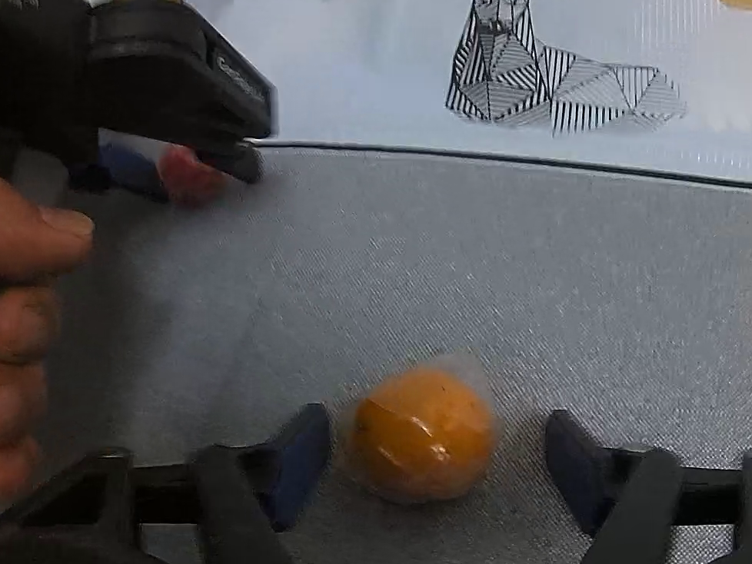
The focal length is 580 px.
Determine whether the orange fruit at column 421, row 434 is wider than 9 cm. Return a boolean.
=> false
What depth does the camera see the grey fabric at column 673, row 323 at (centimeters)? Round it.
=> 20 cm
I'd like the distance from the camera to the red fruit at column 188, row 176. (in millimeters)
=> 249 mm
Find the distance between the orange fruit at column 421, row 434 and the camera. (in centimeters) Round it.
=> 15 cm
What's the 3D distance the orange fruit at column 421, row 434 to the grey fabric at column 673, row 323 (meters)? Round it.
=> 0.10 m
